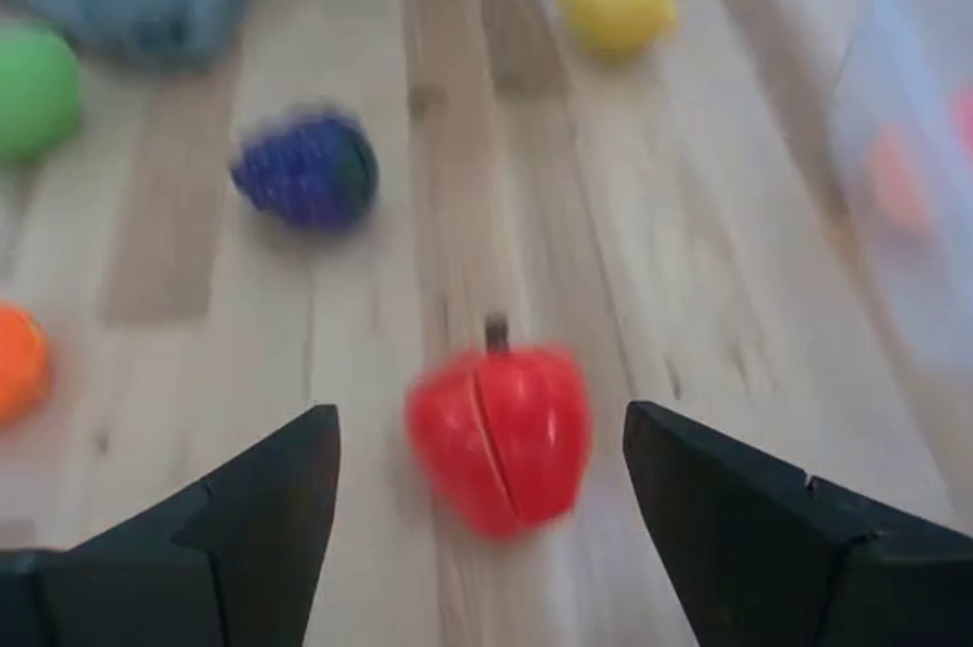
How far is the red tomato-like fruit from my fingertips in cm? Tell me briefly.

Approximately 5.8 centimeters.

